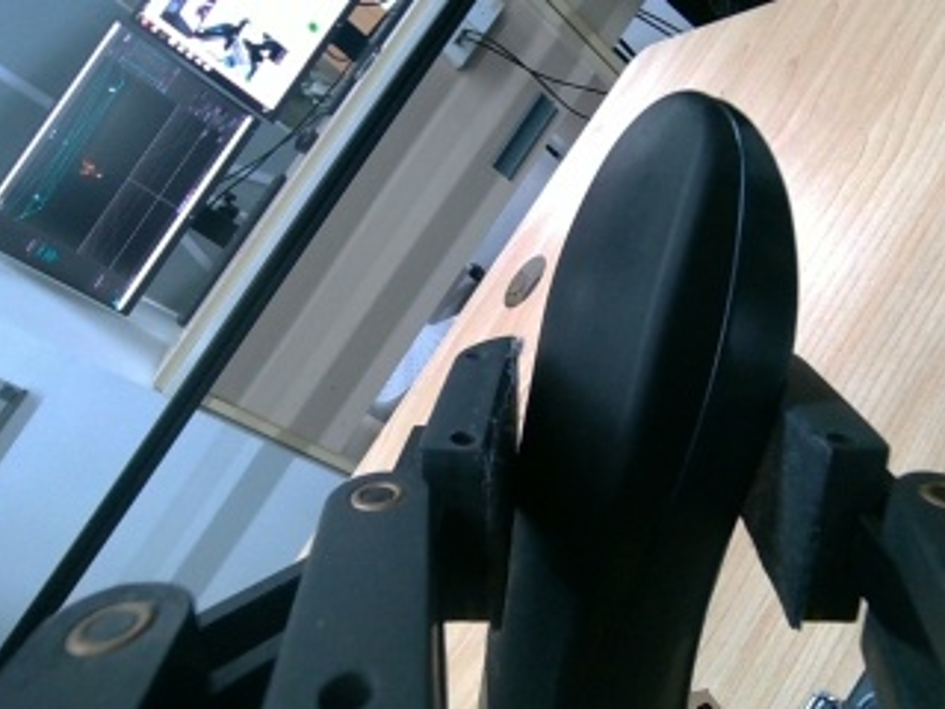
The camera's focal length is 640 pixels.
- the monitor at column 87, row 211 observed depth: 1.6 m
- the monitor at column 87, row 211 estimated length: 0.6 m
